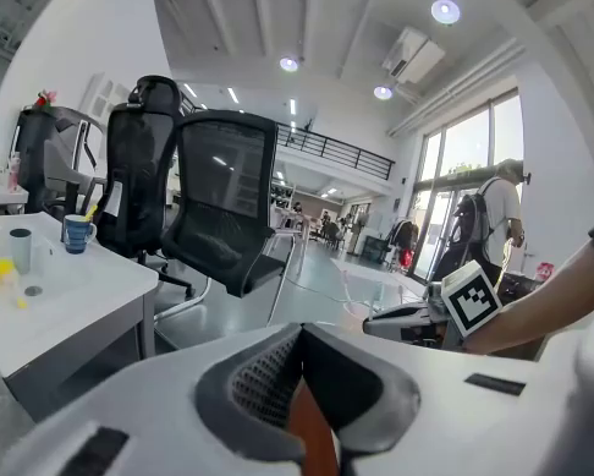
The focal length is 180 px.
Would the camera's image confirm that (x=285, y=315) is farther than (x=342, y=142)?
No

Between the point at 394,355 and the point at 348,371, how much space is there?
0.068ft

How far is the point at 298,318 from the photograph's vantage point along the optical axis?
51.98 inches

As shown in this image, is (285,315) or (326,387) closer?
(326,387)

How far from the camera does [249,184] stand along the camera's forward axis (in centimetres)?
58.9

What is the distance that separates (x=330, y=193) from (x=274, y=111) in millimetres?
3390

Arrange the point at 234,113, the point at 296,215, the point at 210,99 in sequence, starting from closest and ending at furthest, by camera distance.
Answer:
the point at 234,113 → the point at 296,215 → the point at 210,99

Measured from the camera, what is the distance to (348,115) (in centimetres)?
520.2

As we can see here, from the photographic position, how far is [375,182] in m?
5.718

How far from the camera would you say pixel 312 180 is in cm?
622.5

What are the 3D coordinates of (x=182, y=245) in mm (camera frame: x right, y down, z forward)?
(-496, 34, 732)

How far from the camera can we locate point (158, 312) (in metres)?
0.858

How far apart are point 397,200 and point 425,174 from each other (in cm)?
113.0

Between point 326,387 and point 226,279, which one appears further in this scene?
point 226,279

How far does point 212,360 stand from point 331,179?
20.991 feet

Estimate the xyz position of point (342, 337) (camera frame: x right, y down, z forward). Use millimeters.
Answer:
(23, 51, 87)

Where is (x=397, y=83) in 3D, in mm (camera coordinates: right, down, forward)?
(2770, -4243, 3768)

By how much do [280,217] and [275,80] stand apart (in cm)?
520.6

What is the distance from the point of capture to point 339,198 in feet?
20.822

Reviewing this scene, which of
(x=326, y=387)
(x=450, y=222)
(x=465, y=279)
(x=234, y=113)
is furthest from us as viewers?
(x=450, y=222)

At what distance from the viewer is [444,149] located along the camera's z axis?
3808 millimetres

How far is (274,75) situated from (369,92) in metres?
2.977

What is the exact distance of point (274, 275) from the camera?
0.901 meters
